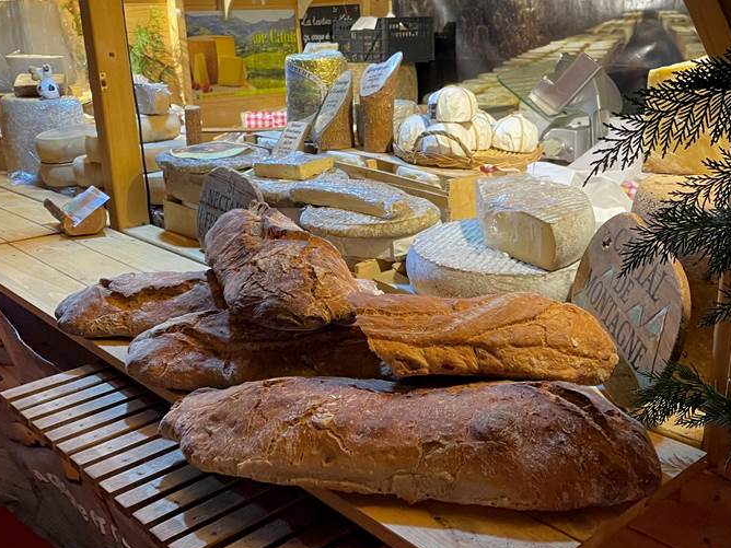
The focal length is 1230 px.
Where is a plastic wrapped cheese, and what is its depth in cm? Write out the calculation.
Position in the image: (535, 220)
Edges: (478, 200), (591, 238)
Size in pixels = √((591 − 478)² + (238 − 200)²) = 119 px
Actual size ≈ 22.5 cm
Distance from the camera = focal length × actual size / size in pixels = 1230 × 22.5 / 119 = 232.6 cm
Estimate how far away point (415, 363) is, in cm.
195.5
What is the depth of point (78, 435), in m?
2.251
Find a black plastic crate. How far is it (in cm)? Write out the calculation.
Position in the image: (387, 39)
Edges: (333, 39), (433, 38)
Size in pixels = √((433 − 333)² + (39 − 38)²) = 100 px
Actual size ≈ 28.5 cm
Distance from the camera = focal length × actual size / size in pixels = 1230 × 28.5 / 100 = 350.6 cm
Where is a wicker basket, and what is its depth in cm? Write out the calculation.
Position in the image: (467, 156)
Edges: (393, 151), (537, 160)
Size in pixels = √((537 − 393)² + (160 − 151)²) = 144 px
Actual size ≈ 35.0 cm
Distance from the camera = focal length × actual size / size in pixels = 1230 × 35.0 / 144 = 299.0 cm
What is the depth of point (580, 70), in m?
2.974
